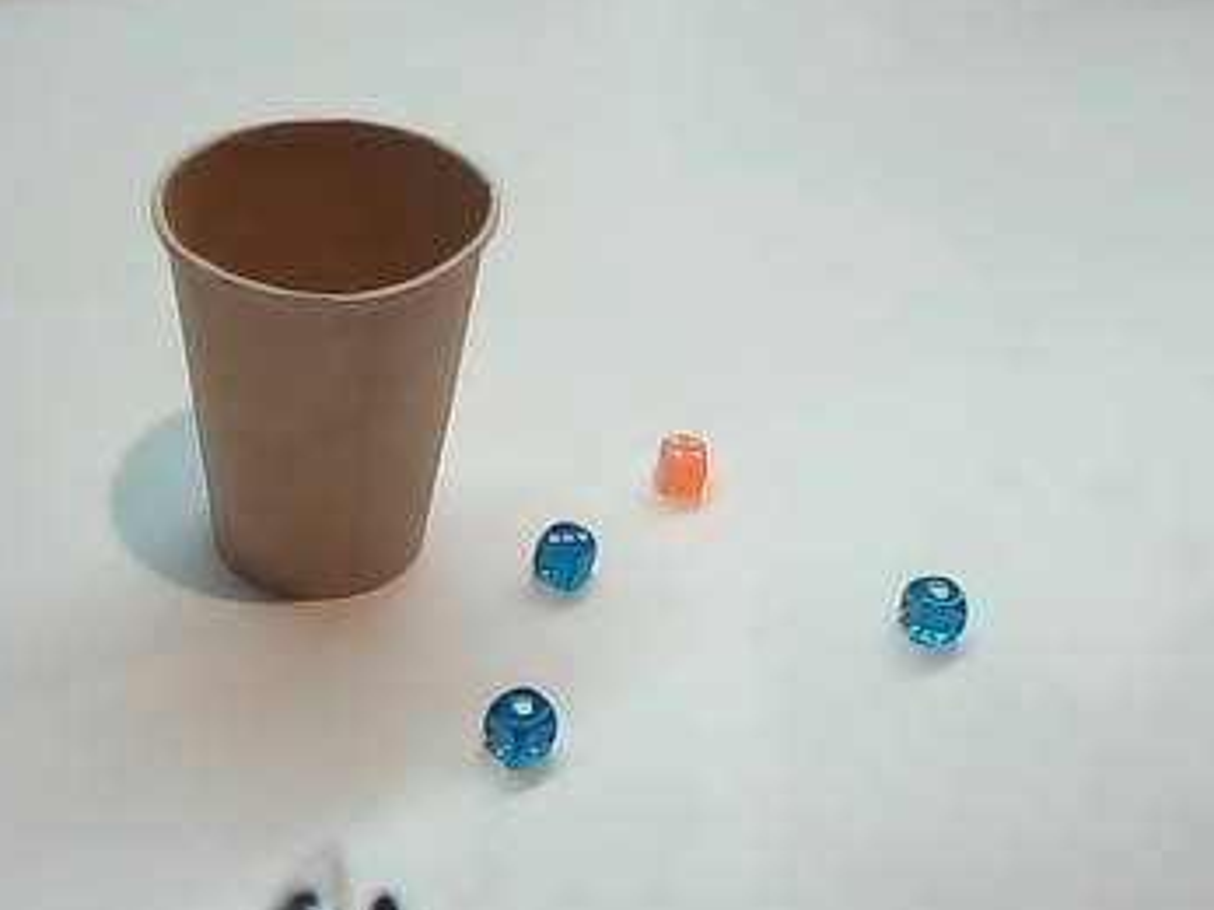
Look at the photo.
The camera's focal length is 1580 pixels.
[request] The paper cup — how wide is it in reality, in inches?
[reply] 2.4 inches
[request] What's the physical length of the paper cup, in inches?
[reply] 4.3 inches
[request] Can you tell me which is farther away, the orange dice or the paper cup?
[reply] The orange dice
